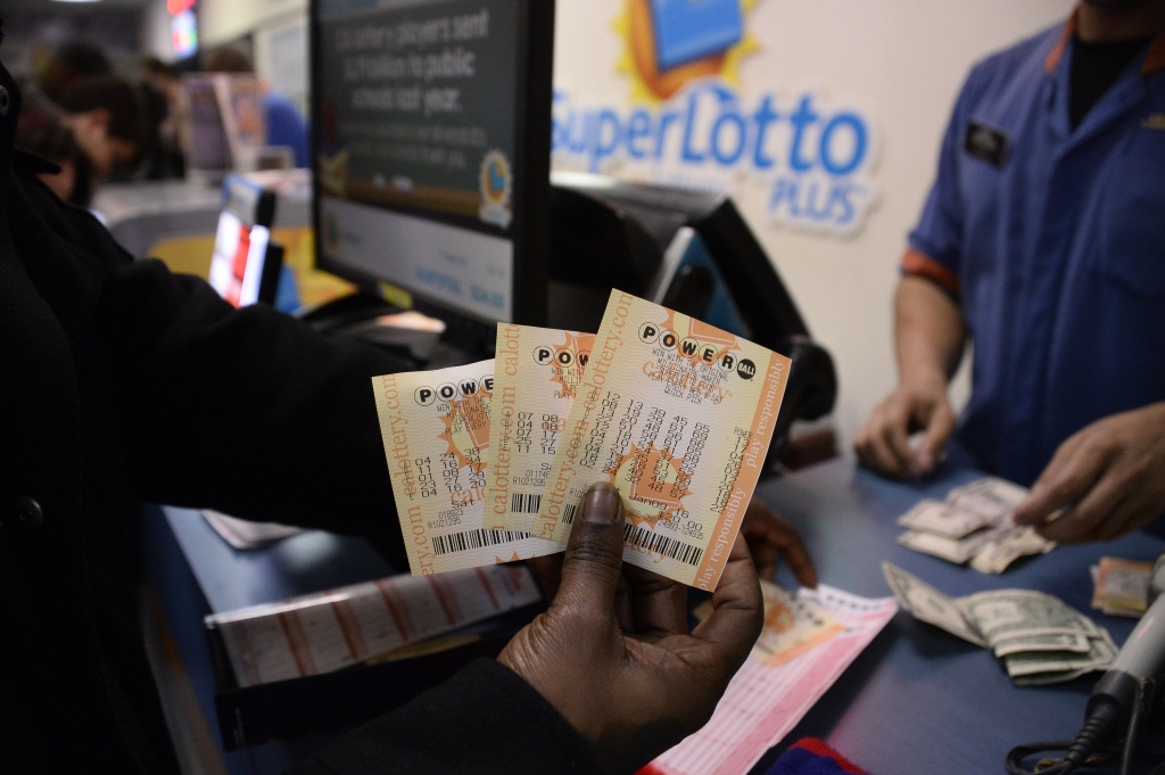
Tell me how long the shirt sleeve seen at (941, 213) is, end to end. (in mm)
250 mm.

